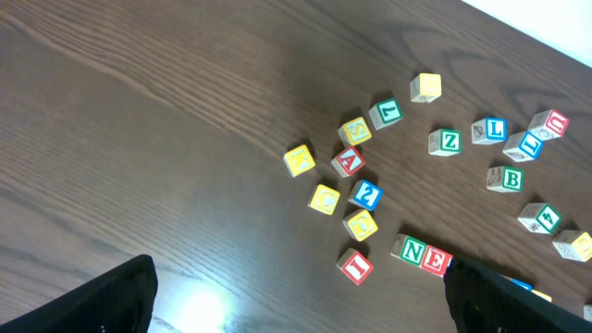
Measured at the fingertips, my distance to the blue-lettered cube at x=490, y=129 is four hundred eighteen millimetres.
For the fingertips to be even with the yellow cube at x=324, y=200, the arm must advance two hundred forty-six millimetres.
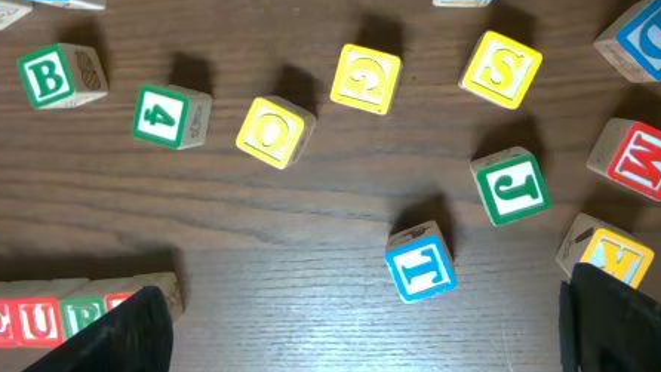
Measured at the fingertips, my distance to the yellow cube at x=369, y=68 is one hundred sixty-three millimetres.
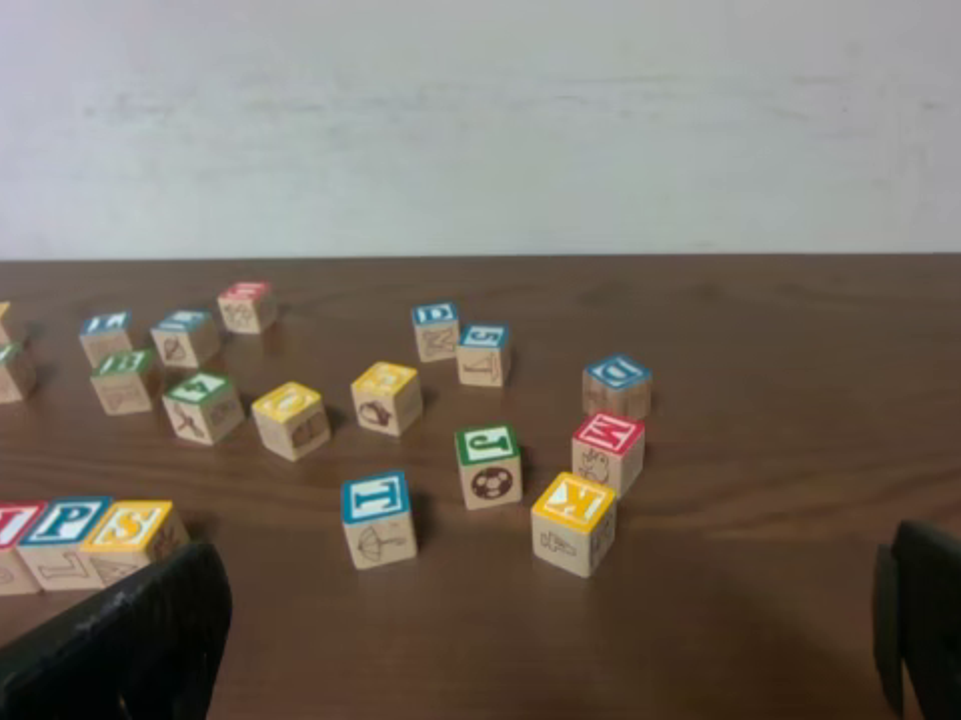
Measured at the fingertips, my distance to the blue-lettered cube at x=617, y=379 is two hundred ninety-three millimetres.
